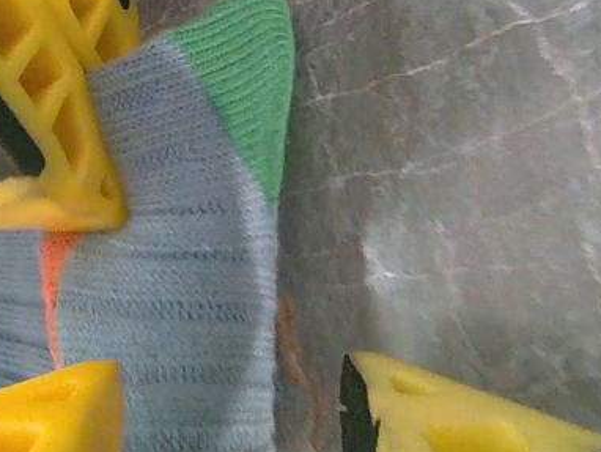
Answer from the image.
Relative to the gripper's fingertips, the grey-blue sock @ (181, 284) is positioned 1 centimeter left, 0 centimeters up and 2 centimeters forward.
